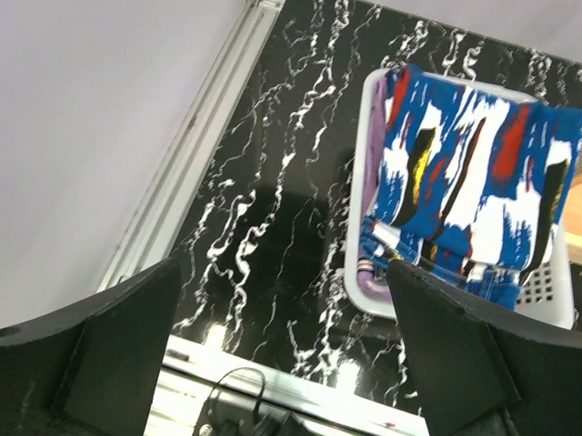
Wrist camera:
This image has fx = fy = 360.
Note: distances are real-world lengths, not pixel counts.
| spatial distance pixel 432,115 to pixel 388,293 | 229 mm |
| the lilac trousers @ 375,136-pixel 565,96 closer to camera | the lilac trousers @ 375,136 |
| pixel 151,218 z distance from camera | 513 mm |
